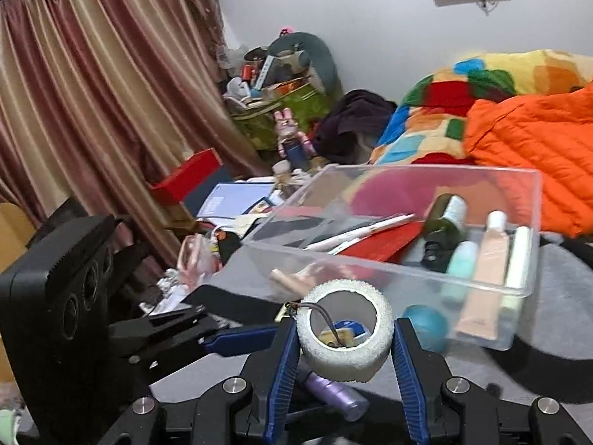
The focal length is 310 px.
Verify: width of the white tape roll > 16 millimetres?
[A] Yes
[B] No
[A]

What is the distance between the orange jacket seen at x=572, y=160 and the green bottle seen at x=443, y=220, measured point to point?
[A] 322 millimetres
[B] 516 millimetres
[A]

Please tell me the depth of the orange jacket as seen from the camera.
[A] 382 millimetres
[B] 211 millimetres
[A]

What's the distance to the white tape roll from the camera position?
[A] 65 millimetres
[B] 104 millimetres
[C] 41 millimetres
[B]

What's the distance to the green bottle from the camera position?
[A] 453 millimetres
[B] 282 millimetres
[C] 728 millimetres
[B]

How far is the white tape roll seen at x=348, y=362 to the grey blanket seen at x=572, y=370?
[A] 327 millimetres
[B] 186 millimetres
[B]

